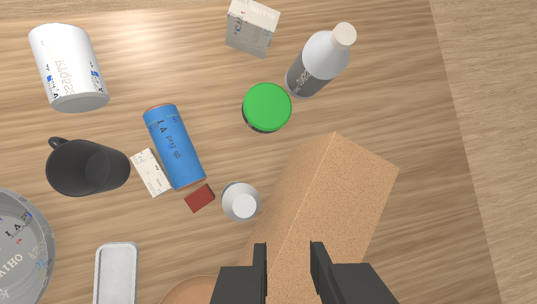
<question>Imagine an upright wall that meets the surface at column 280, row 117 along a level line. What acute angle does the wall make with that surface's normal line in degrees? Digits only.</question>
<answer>0</answer>
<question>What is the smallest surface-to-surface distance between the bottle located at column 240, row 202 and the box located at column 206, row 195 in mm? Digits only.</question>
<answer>10</answer>
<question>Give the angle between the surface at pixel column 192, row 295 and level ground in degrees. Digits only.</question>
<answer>0</answer>
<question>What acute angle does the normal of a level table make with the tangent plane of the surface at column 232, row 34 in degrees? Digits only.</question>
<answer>0</answer>
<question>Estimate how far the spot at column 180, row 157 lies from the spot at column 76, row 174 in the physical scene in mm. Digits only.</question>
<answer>154</answer>
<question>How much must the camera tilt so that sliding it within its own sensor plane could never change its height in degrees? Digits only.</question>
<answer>12</answer>
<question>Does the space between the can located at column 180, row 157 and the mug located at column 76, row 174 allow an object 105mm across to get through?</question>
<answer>No</answer>
